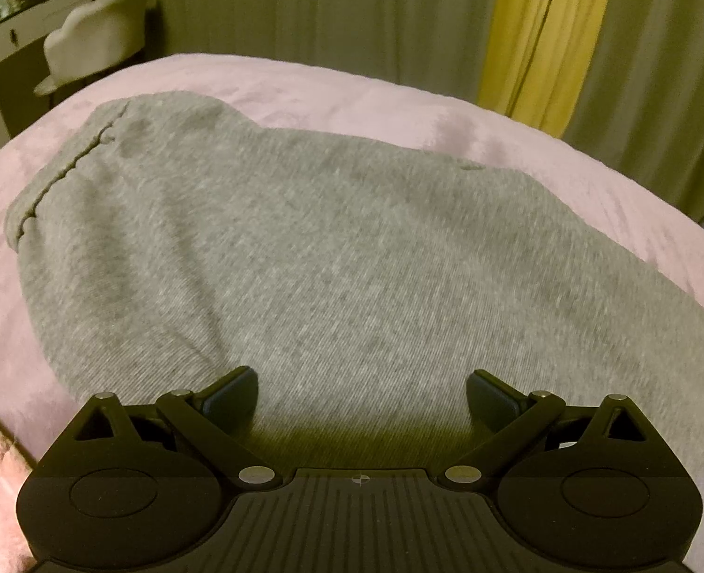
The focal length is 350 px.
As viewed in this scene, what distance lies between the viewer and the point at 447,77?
904 mm

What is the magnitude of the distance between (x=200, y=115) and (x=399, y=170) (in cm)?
15.7

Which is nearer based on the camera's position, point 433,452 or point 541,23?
point 433,452

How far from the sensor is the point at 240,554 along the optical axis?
0.040m

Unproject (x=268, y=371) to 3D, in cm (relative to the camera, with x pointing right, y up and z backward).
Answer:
(-3.7, -3.7, -14.6)

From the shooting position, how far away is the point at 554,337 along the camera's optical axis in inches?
6.68

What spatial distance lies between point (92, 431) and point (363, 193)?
196 mm

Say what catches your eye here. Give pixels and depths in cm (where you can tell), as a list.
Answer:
- pink bed (359, 101): 32.2 cm
- pale cushion (96, 40)

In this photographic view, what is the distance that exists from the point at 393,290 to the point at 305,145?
130 millimetres

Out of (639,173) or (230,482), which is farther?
(639,173)

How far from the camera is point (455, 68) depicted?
87.2cm

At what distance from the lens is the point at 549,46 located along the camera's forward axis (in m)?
0.701

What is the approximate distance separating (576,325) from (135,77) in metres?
0.572

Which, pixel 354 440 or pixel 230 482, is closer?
pixel 230 482

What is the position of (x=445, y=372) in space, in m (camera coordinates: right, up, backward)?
(0.043, -0.040, -0.155)

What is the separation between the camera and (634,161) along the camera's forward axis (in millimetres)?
843

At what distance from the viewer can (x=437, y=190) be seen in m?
0.227

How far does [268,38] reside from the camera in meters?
0.944
